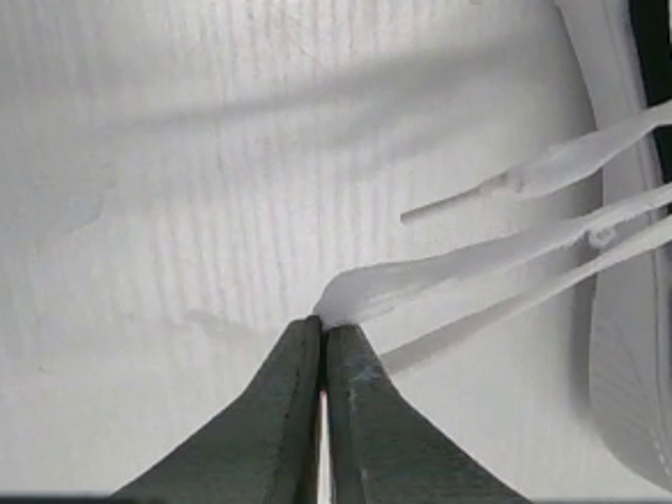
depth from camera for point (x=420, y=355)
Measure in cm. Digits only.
25.2
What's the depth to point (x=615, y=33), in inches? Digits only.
7.8
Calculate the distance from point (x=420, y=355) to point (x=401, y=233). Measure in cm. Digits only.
3.7
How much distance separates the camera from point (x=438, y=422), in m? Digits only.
0.264
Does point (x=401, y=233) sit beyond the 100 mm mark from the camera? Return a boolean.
true
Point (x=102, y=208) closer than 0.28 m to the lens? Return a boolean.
true
